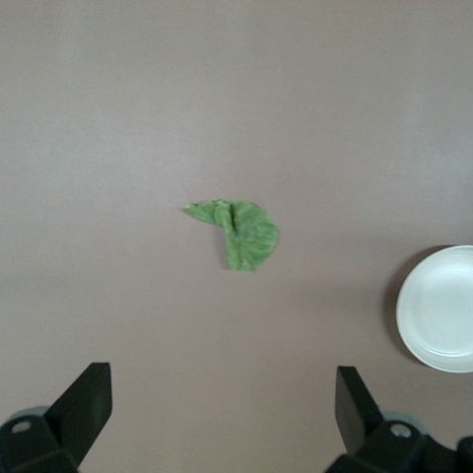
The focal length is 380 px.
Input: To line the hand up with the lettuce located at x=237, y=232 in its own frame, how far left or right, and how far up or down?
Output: 0.6 cm to the left, 3.8 cm up
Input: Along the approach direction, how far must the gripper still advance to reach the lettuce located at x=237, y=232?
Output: 42.5 cm
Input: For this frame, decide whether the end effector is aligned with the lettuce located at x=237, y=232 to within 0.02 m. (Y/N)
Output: N
